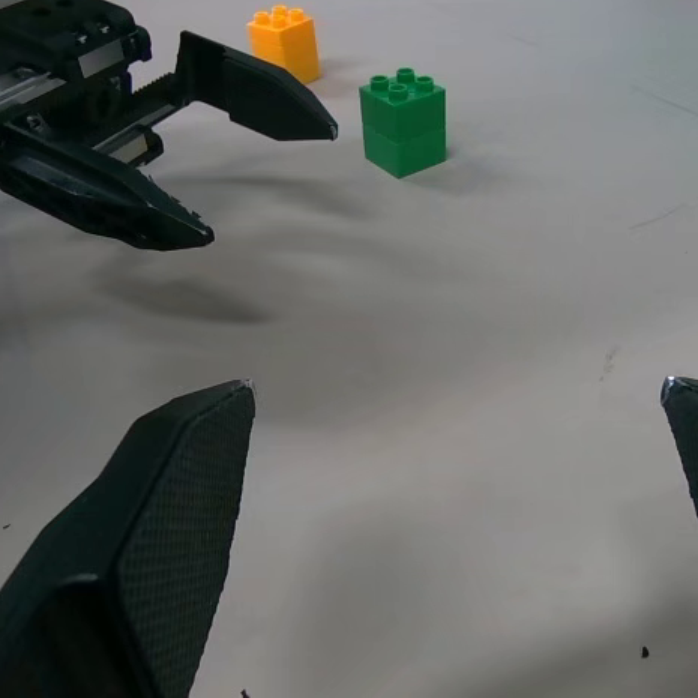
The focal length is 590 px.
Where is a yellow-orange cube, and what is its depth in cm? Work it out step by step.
Pixel: (284, 45)
Endpoints: (251, 48), (315, 42)
Apparent size = √((315 - 251)² + (48 - 42)²) = 64 px
Physical size ≈ 4.0 cm
Depth = focal length × physical size / apparent size = 590 × 4.0 / 64 = 36.9 cm
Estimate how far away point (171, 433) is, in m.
0.07
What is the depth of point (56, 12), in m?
0.19
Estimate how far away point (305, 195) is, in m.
0.28
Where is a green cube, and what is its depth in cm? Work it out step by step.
Pixel: (404, 123)
Endpoints: (400, 69), (409, 174)
Apparent size = √((409 - 400)² + (174 - 69)²) = 105 px
Physical size ≈ 4.8 cm
Depth = focal length × physical size / apparent size = 590 × 4.8 / 105 = 27.0 cm
